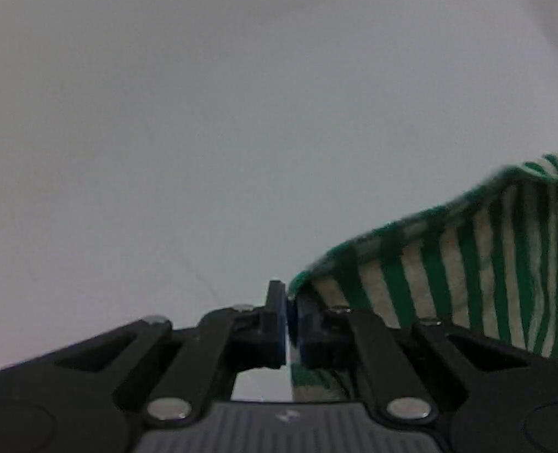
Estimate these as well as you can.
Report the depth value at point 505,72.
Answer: The depth is 38.7 cm.
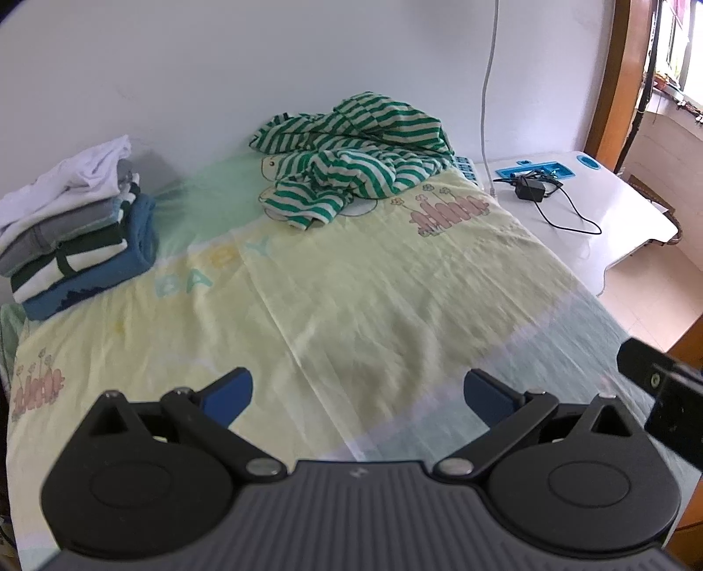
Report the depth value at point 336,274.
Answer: The depth is 35.5 cm.
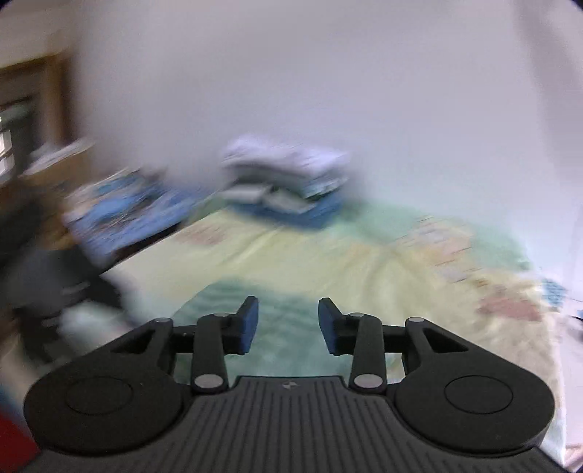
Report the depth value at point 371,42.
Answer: The depth is 53.7 cm.
